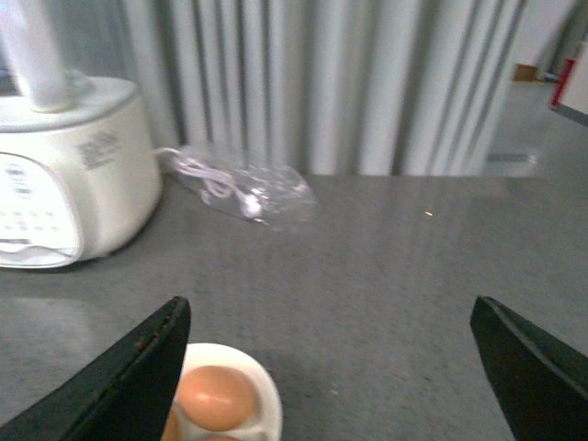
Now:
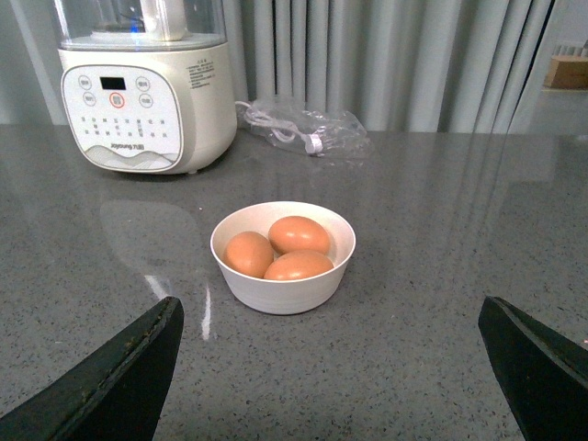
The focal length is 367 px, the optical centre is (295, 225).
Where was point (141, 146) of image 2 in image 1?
[27, 240]
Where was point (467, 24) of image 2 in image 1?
[418, 64]
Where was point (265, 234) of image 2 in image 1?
hidden
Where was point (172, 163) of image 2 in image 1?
[69, 257]
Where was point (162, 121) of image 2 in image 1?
[49, 213]
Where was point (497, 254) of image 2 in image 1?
[453, 385]
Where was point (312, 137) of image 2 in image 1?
[249, 201]
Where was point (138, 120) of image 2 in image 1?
[17, 213]
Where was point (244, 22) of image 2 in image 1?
[167, 58]
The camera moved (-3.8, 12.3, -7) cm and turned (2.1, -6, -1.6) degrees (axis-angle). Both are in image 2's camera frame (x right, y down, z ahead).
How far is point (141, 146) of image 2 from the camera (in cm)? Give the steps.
Match in image 1: (27, 240)
Lens distortion: small
Without the rotation = (27, 240) rotated by (-2.1, 6, 1.6) degrees = (81, 246)
Parallax in y = 246 - 146 = 100 px
Pixels from centre = 246 - 225 = 21 px
Depth = (focal length × move down - pixels from centre × move ahead) / parallax = (367 × 12.3 - 21 × (-7)) / 100 = (4514.1 - (-147)) / 100 = 4661.1 / 100 = 46.6 cm
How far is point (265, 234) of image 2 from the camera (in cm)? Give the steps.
Match in image 1: hidden, so can't triangulate
Depth ≈ 34.8 cm
